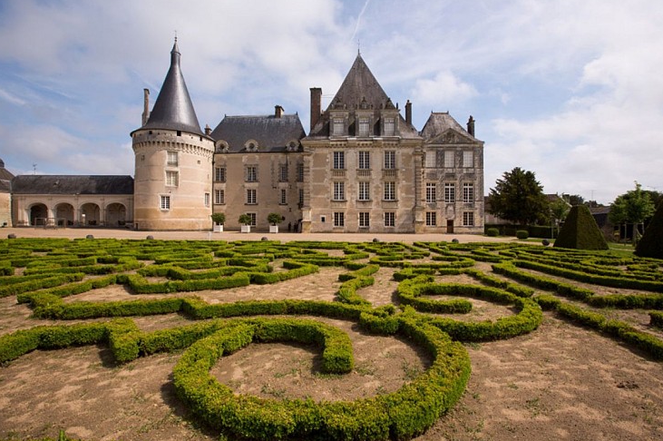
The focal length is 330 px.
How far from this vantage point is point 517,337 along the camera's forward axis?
524cm

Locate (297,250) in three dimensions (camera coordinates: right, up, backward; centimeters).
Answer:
(-151, -136, -1480)

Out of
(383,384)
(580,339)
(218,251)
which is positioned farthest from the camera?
(218,251)

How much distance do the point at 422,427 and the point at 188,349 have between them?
2919 millimetres

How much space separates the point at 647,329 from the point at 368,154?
29.5 m

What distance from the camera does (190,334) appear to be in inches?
190

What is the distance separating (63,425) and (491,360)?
15.9 feet

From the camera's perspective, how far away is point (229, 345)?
4532mm

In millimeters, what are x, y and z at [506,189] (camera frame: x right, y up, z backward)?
(21303, 3836, -39678)

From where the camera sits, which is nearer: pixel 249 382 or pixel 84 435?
pixel 84 435

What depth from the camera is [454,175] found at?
3549 centimetres

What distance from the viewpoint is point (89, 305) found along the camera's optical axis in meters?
6.09

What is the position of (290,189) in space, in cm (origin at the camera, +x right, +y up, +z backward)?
(-474, 367, -3822)

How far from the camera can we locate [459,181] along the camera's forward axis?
3542cm

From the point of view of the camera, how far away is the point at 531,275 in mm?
9130

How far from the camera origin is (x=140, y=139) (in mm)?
35217

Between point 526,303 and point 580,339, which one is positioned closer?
point 580,339

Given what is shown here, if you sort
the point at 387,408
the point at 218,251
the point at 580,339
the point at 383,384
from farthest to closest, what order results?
the point at 218,251
the point at 580,339
the point at 383,384
the point at 387,408

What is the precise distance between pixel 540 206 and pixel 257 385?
1666 inches

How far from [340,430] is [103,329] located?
416 cm

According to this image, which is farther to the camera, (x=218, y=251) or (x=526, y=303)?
(x=218, y=251)

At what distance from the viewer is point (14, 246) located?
14.9 meters

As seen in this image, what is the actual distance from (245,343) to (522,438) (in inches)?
140
